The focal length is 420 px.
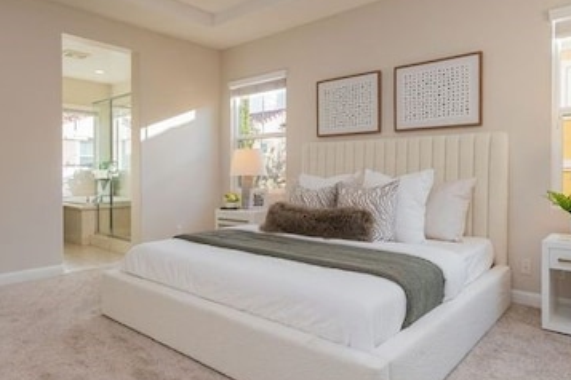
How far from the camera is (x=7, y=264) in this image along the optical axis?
3.79m

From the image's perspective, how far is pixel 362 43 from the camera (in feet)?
13.6

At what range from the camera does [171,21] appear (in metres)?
4.42

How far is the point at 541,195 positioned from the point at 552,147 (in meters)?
0.36

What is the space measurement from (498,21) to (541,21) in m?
0.30

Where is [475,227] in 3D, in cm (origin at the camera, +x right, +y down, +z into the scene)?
(151, 29, 339)

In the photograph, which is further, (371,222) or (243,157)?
(243,157)

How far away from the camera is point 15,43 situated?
3.74 m

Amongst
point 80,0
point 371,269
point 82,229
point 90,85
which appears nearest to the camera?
point 371,269

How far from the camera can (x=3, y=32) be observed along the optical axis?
367 cm

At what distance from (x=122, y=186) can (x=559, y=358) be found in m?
5.75

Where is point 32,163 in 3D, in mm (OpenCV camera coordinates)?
(-2371, -253, 3913)

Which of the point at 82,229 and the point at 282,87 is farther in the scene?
the point at 82,229

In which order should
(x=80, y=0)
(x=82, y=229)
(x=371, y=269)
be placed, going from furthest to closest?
(x=82, y=229), (x=80, y=0), (x=371, y=269)

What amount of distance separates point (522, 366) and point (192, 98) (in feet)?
14.3

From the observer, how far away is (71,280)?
395cm

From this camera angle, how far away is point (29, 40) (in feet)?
12.6

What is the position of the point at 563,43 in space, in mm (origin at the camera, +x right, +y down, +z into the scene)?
(2041, -1080, 3104)

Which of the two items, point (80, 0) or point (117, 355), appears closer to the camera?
point (117, 355)

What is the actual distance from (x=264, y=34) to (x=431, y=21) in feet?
6.57

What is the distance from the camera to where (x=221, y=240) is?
9.43 ft

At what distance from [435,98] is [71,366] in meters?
3.30

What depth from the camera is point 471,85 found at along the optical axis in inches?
136
